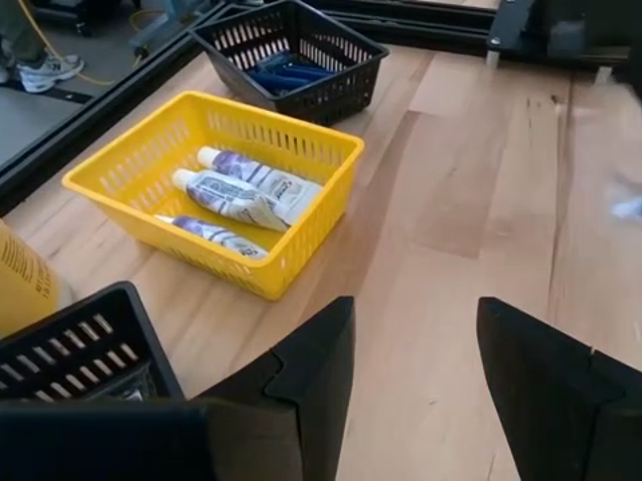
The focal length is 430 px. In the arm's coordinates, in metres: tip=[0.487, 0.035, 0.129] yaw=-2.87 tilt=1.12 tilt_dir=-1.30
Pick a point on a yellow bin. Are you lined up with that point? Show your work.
Yellow bin: at (122, 178)
Spot straight below the gripper: (403, 477)
Gap right in the image: about -0.179 m
Gap up in the image: about 0.167 m
Image right, in the arm's axes = (cos(yaw), sin(yaw)) = (cos(-2.87), sin(-2.87)) = (-0.963, -0.268)
Image up, in the arm's axes = (-sin(yaw), cos(yaw)) = (0.268, -0.963)
Move = gap right * image right + gap up * image up = -0.179 * (-0.963, -0.268) + 0.167 * (0.268, -0.963) = (0.217, -0.113) m
Goal = tip + move = (0.487, 0.035) + (0.217, -0.113) = (0.704, -0.078) m
Length of the move = sqrt(0.217^2 + (-0.113)^2) = 0.245 m
Lined up (within 0.02 m)? 0.245 >= 0.02, so no
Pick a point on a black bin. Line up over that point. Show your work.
Black bin: at (282, 27)
Spot straight below the gripper: (403, 477)
Gap right in the image: about -0.107 m
Gap up in the image: about 0.399 m
Image right, in the arm's axes = (cos(yaw), sin(yaw)) = (cos(-2.87), sin(-2.87)) = (-0.963, -0.268)
Image up, in the arm's axes = (-sin(yaw), cos(yaw)) = (0.268, -0.963)
Move = gap right * image right + gap up * image up = -0.107 * (-0.963, -0.268) + 0.399 * (0.268, -0.963) = (0.210, -0.356) m
Goal = tip + move = (0.487, 0.035) + (0.210, -0.356) = (0.697, -0.321) m
Length of the move = sqrt(0.210^2 + (-0.356)^2) = 0.413 m
Already lined up (within 0.02 m)? 0.413 >= 0.02, so no
